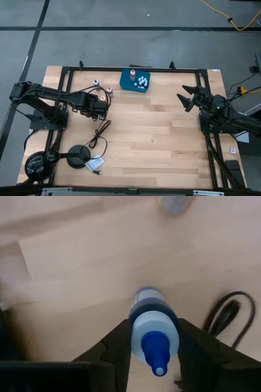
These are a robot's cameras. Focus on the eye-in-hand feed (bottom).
1. which one closer to camera, the point at (260, 262) or the blue food coloring bottle at (153, 326)?
blue food coloring bottle at (153, 326)
2. which one closer to camera, the point at (113, 268) or the point at (171, 368)?
point at (171, 368)
3. At what distance from the camera does the point at (154, 217) appear? I need it in cm.
19
4. Guess how far the point at (18, 217) is from the lens. I need it in cm.
19
5. What distance is there between the point at (154, 217) and the blue food coloring bottle at (153, 326)? I need it in cm.
14
6. the depth at the point at (140, 226)? I need it in cm.
19
7. What distance is there between the point at (171, 368) and the point at (260, 262)? I need it in cm.
18
8. Report the depth value at the point at (90, 335). I need it in cm.
21
